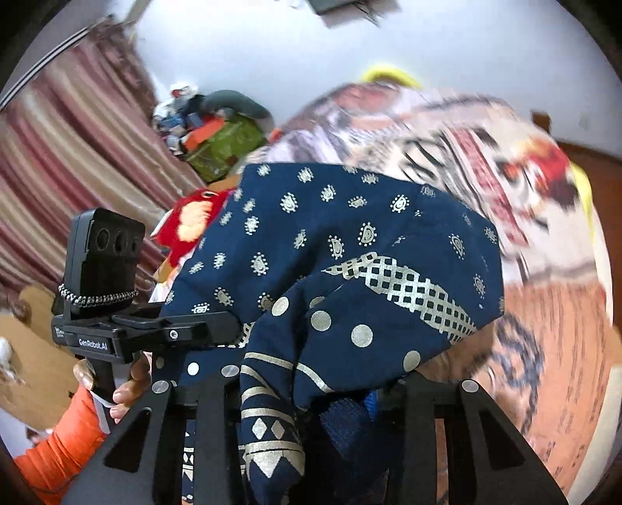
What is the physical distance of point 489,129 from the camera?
300mm

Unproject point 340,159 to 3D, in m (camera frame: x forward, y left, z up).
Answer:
(0.511, -0.063, 0.237)

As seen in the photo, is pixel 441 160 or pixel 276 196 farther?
pixel 441 160

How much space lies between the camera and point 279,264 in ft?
0.448

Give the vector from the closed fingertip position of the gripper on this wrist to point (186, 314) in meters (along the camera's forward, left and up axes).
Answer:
(0.005, 0.082, 0.003)

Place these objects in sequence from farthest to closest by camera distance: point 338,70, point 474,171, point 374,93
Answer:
point 338,70
point 374,93
point 474,171

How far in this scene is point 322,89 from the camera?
119.4cm

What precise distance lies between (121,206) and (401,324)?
1.885 meters

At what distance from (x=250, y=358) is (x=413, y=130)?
0.490 metres

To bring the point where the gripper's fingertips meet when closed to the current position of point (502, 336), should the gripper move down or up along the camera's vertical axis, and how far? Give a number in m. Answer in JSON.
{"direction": "down", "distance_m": 0.031}

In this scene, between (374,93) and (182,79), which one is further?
(182,79)

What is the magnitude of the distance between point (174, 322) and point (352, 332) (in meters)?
0.103

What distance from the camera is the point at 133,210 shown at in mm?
1339

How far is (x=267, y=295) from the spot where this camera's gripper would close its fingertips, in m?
0.033

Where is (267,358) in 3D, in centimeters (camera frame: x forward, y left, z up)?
(8.3, 1.7, -3.6)

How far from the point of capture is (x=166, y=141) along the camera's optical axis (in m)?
1.460

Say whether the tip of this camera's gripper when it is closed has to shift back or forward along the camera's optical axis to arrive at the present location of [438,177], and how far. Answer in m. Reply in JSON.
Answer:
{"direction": "forward", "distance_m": 0.165}

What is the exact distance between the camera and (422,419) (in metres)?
0.051

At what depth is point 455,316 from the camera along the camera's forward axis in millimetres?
89

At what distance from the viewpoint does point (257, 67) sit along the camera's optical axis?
1130 millimetres

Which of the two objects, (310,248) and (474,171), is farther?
(474,171)

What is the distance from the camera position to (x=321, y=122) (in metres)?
0.579

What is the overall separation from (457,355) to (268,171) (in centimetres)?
21.1

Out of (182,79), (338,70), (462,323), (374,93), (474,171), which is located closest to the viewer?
(462,323)

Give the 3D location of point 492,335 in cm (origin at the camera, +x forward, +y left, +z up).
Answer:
(16.2, -16.1, -6.6)

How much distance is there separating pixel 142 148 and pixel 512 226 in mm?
2069

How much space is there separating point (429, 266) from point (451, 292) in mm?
16
